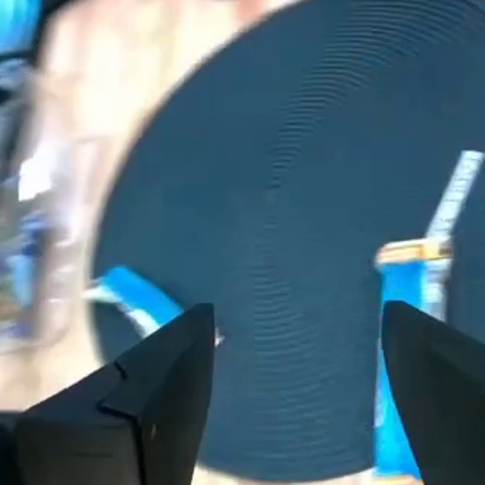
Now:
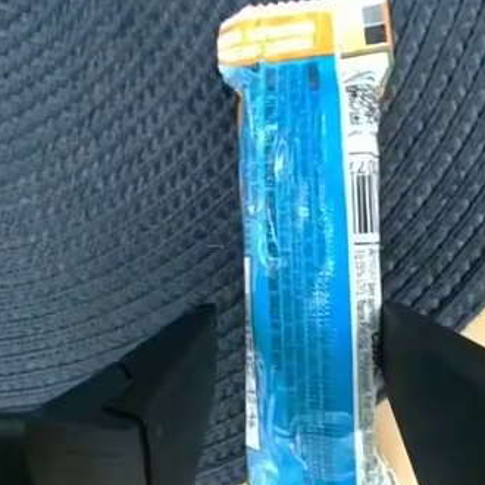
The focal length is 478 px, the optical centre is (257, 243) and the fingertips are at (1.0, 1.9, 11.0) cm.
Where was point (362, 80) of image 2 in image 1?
[435, 268]
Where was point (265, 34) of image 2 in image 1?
[396, 252]
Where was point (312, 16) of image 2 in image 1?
[416, 245]
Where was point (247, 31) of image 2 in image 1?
[389, 252]
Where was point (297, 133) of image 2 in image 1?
[407, 287]
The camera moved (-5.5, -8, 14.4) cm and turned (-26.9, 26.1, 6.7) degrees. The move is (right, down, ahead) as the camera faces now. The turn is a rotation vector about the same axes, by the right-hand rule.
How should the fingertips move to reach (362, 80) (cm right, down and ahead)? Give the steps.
In image 1: (435, 268)
Lens distortion: small
Corrected for the turn = (435, 268) rotated by (26.9, -26.1, -6.7) degrees = (199, 24)
Disparity in x = 199 - 362 = -163 px
Pixels from centre = 199 - 257 = -58 px
Depth = (focal length · move right - pixels from centre · move ahead) / disparity = (478 · (-5.5) - (-58) · 14.4) / (-163) = (-2629 - (-835.2)) / (-163) = -1793.8 / (-163) = 11.0 cm
Right of the camera = (x - centre x) · depth / focal length = (362 - 257) · 11.0 / 478 = 2.4 cm
Down from the camera = (y - centre y) · depth / focal length = (80 - 243) · 11.0 / 478 = -3.8 cm
Offset = (right, down, depth) - fingertips = (2.4, -3.8, 11.0) - (1.0, 1.9, 11.0) = (1.4, -5.7, 0.0) cm
Between the fingers? no
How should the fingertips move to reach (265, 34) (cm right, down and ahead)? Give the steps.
In image 1: (396, 252)
Lens distortion: small
Corrected for the turn = (396, 252) rotated by (26.9, -26.1, -6.7) degrees = (158, 6)
Disparity in x = 158 - 265 = -107 px
Pixels from centre = 158 - 257 = -99 px
Depth = (focal length · move right - pixels from centre · move ahead) / disparity = (478 · (-5.5) - (-99) · 14.4) / (-107) = (-2629 - (-1425.6)) / (-107) = -1203.4 / (-107) = 11.2 cm
Right of the camera = (x - centre x) · depth / focal length = (265 - 257) · 11.2 / 478 = 0.2 cm
Down from the camera = (y - centre y) · depth / focal length = (34 - 243) · 11.2 / 478 = -4.9 cm
Offset = (right, down, depth) - fingertips = (0.2, -4.9, 11.2) - (1.0, 1.9, 11.0) = (-0.8, -6.8, 0.2) cm
Between the fingers? no
